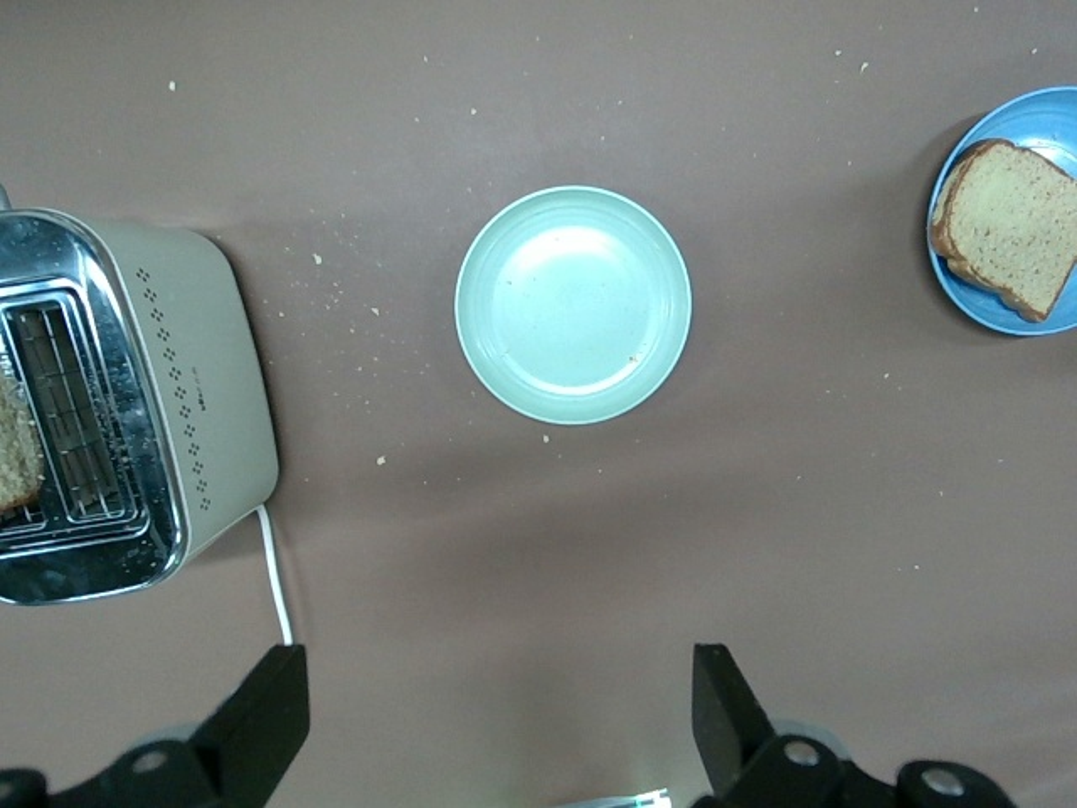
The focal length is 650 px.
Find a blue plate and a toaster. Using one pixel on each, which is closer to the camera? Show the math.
Blue plate: pixel (574, 293), depth ≈ 56.2 cm
Toaster: pixel (128, 354), depth ≈ 39.4 cm
Compare the depths: 39.4 < 56.2
Answer: toaster
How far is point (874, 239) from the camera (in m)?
0.561
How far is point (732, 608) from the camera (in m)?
0.625
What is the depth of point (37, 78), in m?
0.527
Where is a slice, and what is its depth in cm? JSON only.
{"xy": [1003, 219], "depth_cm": 52.1}
